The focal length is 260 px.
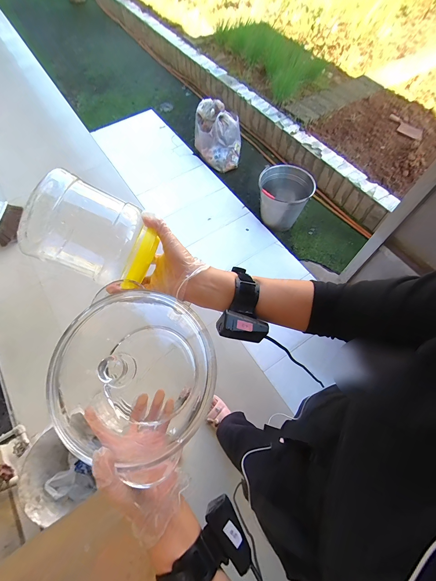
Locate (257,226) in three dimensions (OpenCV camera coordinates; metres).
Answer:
(0.250, -0.406, 1.652)

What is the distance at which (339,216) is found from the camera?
1.68 metres

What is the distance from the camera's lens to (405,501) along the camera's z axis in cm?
19.0

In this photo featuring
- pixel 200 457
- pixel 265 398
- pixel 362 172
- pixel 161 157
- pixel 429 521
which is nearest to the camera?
pixel 429 521

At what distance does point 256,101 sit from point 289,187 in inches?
30.19

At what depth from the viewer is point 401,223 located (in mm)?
1011

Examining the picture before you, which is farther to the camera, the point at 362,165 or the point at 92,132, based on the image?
the point at 92,132

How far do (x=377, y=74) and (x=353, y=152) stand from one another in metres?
0.80

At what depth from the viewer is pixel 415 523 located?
0.18 m

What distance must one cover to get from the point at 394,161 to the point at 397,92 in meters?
0.87

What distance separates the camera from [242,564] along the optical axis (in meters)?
0.30

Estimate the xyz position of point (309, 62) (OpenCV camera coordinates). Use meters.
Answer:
(0.664, -1.655, 1.884)

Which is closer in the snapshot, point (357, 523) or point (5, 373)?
point (357, 523)

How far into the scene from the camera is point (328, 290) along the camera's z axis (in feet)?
1.27

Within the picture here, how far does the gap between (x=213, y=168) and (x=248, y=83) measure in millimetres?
802

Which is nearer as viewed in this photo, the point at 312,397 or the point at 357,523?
the point at 357,523

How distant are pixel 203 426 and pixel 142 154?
184.9 centimetres

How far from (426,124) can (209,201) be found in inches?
62.69

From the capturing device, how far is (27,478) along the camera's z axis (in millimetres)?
848

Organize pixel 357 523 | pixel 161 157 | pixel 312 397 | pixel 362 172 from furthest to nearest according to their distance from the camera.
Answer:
pixel 161 157 > pixel 362 172 > pixel 312 397 > pixel 357 523

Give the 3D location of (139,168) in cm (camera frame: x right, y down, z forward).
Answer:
(-57.1, -89.6, 190.3)

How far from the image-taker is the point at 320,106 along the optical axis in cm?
177.3

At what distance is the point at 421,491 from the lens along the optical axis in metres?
0.18
